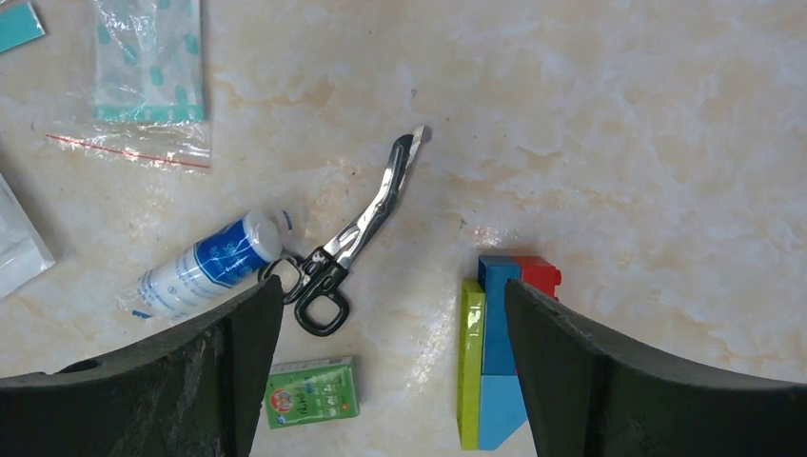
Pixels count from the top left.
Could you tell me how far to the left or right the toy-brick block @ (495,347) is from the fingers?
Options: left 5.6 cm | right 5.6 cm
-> right 5.6 cm
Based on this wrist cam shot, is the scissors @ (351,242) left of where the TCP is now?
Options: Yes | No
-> Yes
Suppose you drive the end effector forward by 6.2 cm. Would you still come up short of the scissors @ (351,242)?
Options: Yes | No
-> Yes
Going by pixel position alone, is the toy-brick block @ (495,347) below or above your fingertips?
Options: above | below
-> below
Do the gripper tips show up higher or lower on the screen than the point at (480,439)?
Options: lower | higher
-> higher
